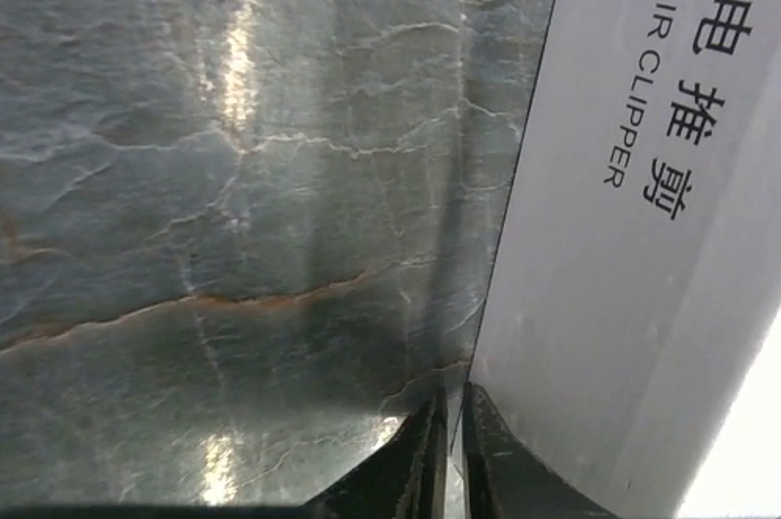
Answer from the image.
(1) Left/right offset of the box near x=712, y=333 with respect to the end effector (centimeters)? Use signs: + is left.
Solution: -4.3
